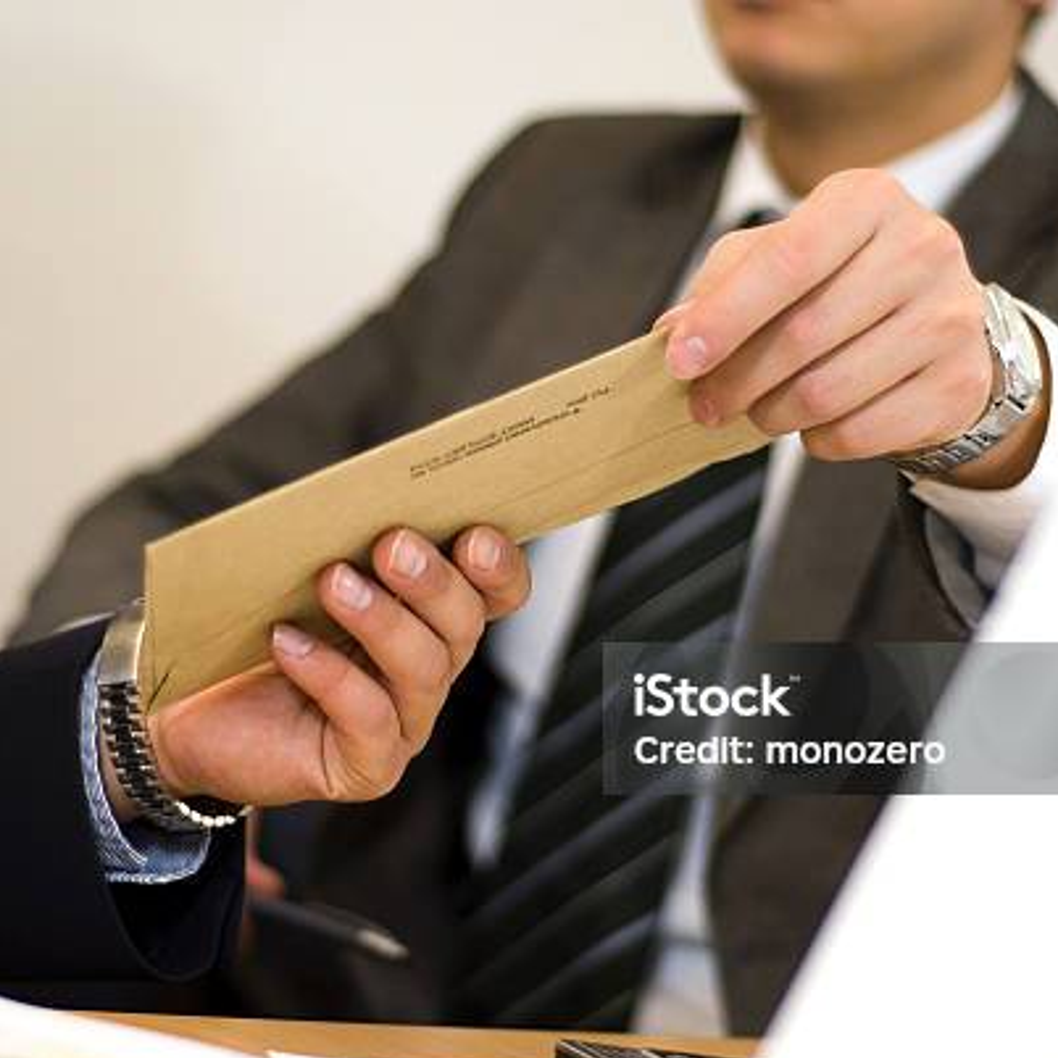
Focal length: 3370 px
Operator: Depth-wise, which is further back, the brown envelope at (425,493) or the pen?
Robot: the pen
Operator: Next: overall length of the brown envelope at (425,493). Measure in metres.
Robot: about 0.186 m
Operator: Taking depth into account, what's the distance between the silver wristwatch at (138,738) and the pen at (332,927) (metres)?
Robot: about 0.389 m
Operator: Can you tell how far the silver wristwatch at (138,738) is from the camera (metres)?
Robot: about 1.098 m
